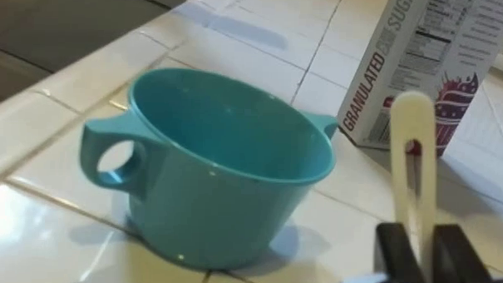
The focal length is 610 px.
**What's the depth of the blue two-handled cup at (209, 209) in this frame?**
I'd say 24.8 centimetres.

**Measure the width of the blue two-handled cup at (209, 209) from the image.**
roughly 9.2 centimetres

